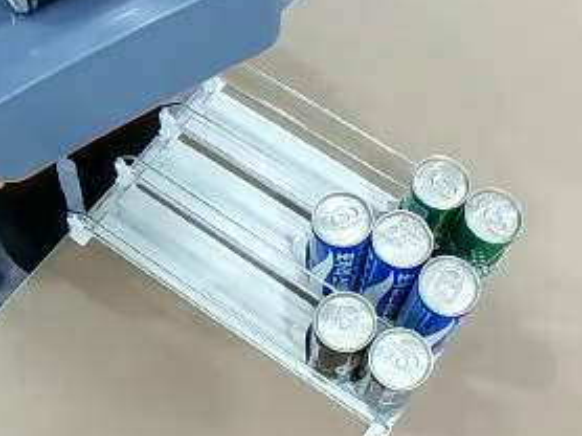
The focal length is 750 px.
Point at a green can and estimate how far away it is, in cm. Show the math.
Pixel: (484, 231)
Endpoints: (461, 214), (510, 243)
Size in the image = √((510 − 461)² + (243 − 214)²) = 57 px
True size ≈ 4.8 cm
Depth = focal length × true size / size in the image = 750 × 4.8 / 57 = 63.2 cm
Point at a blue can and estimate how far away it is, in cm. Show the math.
Pixel: (400, 235)
Endpoints: (368, 249), (418, 276)
Size in the image = √((418 − 368)² + (276 − 249)²) = 57 px
True size ≈ 4.8 cm
Depth = focal length × true size / size in the image = 750 × 4.8 / 57 = 63.2 cm
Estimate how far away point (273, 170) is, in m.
0.78
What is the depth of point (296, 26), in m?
0.85
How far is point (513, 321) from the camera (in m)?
0.72
